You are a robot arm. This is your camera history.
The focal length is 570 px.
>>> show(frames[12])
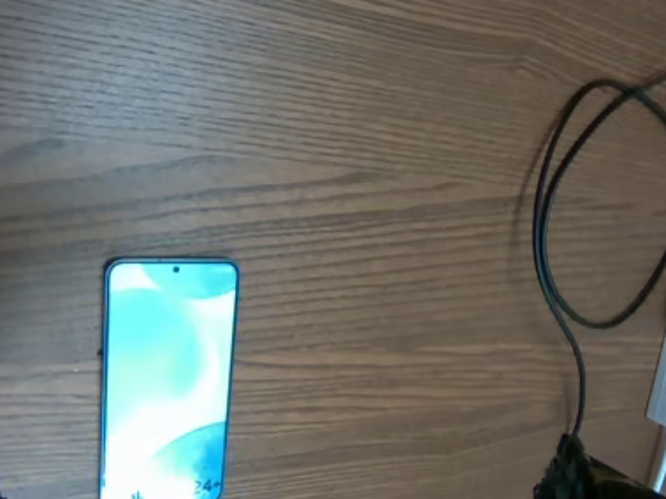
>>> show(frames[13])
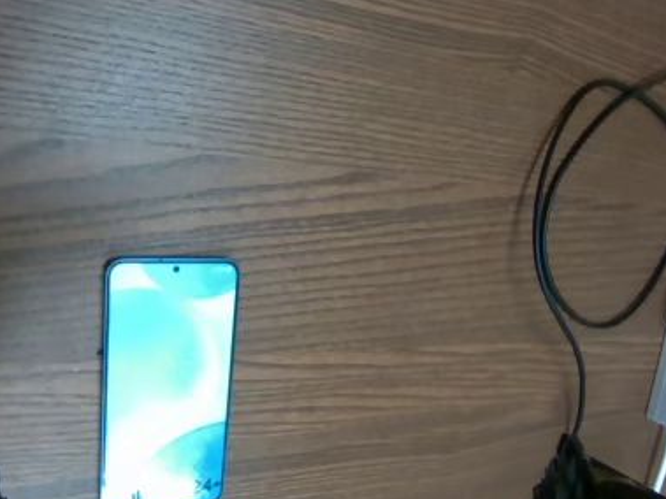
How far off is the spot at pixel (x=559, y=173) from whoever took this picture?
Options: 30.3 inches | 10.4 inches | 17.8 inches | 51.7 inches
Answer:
17.8 inches
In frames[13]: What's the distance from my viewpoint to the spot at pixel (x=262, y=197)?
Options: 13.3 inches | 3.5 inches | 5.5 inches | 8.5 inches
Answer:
13.3 inches
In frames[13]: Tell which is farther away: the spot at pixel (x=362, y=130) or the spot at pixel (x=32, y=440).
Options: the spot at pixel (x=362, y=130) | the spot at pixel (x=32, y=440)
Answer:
the spot at pixel (x=362, y=130)
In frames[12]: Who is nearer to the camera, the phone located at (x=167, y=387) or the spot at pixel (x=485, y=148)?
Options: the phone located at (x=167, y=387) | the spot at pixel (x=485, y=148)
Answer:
the phone located at (x=167, y=387)
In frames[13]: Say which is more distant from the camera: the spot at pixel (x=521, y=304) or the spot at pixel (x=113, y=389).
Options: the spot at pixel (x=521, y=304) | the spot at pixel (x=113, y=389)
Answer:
the spot at pixel (x=521, y=304)
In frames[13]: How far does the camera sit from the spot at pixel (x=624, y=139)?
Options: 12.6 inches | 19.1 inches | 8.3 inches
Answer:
19.1 inches
